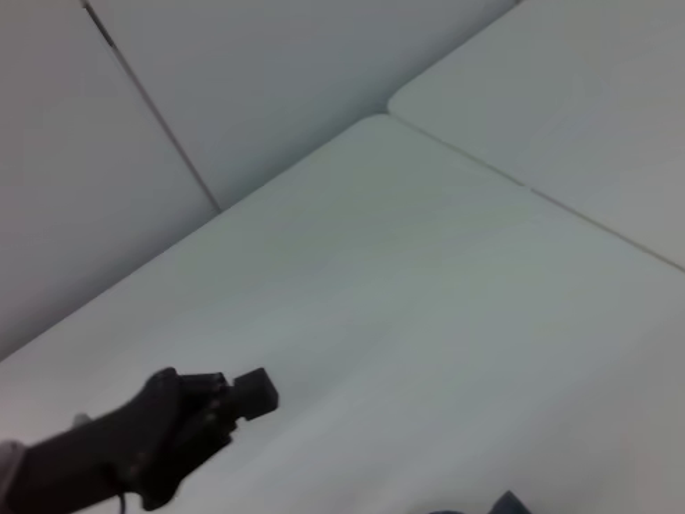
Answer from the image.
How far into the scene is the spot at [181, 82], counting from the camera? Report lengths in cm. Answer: 76.9 cm.
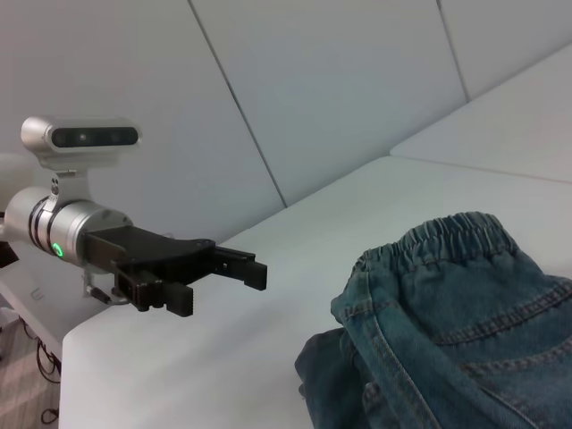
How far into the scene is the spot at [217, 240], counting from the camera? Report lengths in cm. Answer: 89.1 cm.
